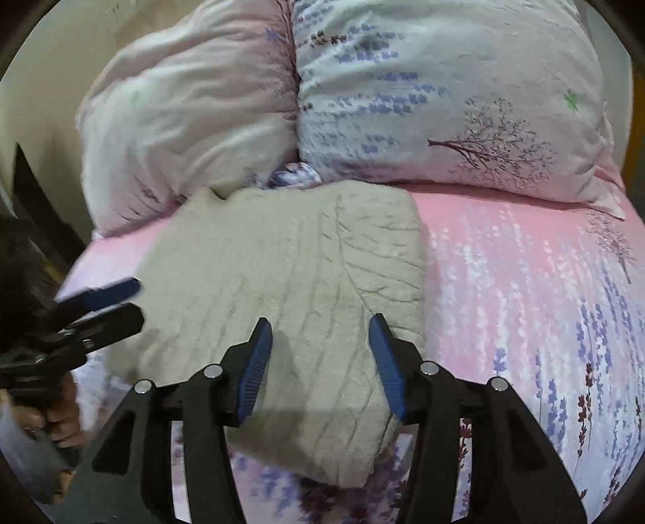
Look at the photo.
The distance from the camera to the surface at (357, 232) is 6.2 in.
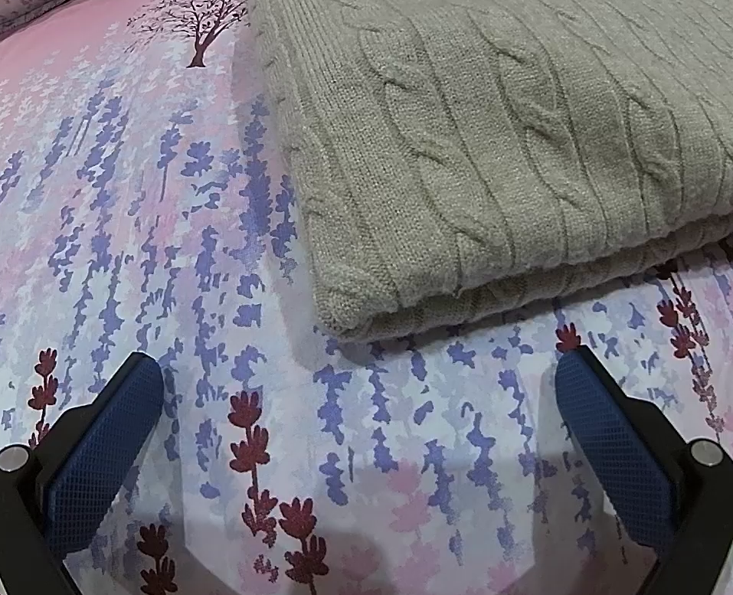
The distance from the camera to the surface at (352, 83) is 3.9 in.
